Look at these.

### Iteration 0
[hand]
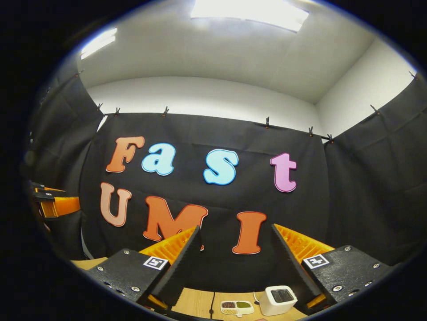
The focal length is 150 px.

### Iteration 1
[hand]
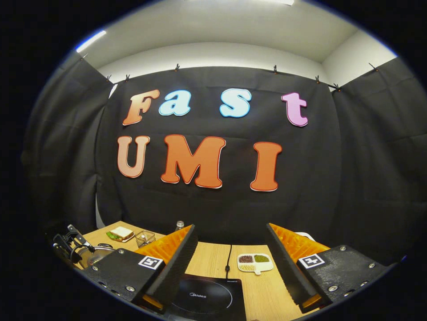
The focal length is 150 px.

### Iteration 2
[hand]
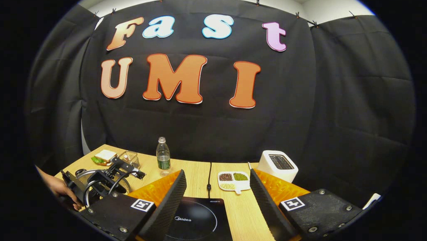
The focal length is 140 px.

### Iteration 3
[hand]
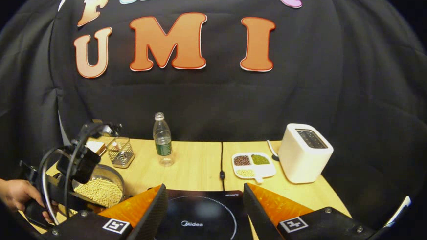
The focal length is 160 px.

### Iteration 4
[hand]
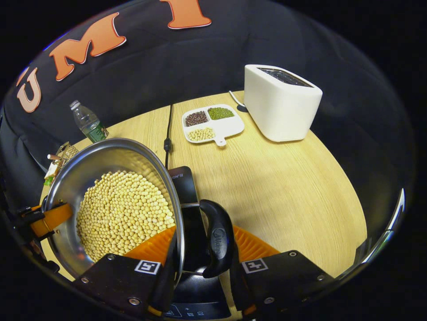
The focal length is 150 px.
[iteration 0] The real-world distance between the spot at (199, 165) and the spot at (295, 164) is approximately 479 mm.
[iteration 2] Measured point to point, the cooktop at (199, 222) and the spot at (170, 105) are 605 mm apart.
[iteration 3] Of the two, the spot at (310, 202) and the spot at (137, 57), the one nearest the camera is the spot at (310, 202).
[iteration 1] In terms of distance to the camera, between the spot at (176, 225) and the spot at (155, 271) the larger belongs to the spot at (176, 225).
